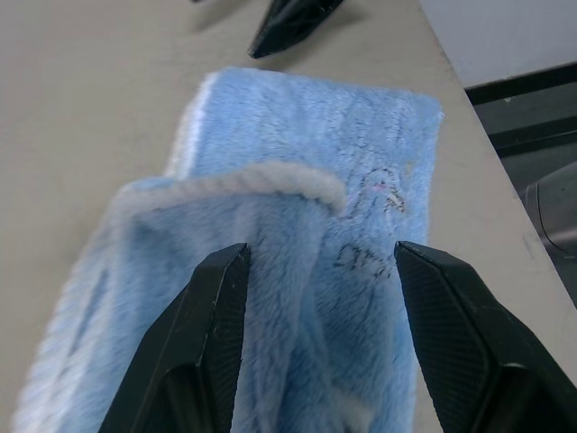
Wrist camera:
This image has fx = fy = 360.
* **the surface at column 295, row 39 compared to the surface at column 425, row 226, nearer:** The surface at column 425, row 226
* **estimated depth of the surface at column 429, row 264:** 0.082 metres
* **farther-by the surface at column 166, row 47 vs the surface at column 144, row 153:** 0.038 metres
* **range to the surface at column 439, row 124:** 0.158 metres
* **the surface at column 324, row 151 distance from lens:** 0.141 metres
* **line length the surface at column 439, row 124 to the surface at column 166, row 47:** 0.180 metres
